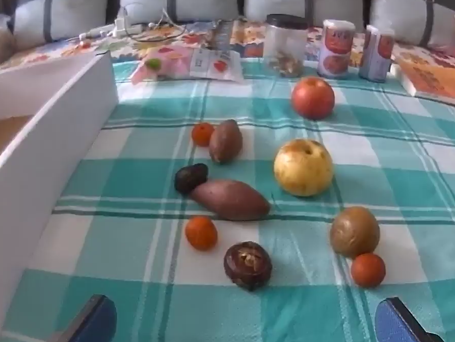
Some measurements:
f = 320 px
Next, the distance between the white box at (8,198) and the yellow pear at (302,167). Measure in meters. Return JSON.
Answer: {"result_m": 0.294}
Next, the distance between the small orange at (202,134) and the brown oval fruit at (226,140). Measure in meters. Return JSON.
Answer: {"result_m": 0.050}
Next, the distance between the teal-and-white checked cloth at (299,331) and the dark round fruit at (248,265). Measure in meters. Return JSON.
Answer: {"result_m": 0.069}
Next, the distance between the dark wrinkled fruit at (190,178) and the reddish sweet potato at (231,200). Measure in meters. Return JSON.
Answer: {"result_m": 0.058}
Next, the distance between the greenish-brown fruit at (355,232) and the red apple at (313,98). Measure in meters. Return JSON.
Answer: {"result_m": 0.251}
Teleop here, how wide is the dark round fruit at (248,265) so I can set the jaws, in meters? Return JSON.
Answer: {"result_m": 0.044}
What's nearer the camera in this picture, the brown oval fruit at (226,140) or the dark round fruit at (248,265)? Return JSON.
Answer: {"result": "dark round fruit"}
